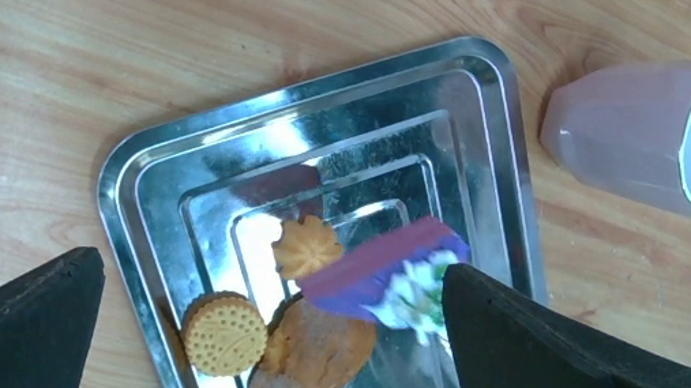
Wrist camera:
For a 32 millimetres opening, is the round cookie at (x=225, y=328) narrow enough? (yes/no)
no
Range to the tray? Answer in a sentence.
The camera sees the tray at a depth of 353 millimetres.
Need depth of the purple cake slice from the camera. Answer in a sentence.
The distance from the camera to the purple cake slice is 241 millimetres.
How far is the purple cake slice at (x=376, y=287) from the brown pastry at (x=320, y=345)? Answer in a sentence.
Taking depth into account, the purple cake slice at (x=376, y=287) and the brown pastry at (x=320, y=345) are 114 millimetres apart.
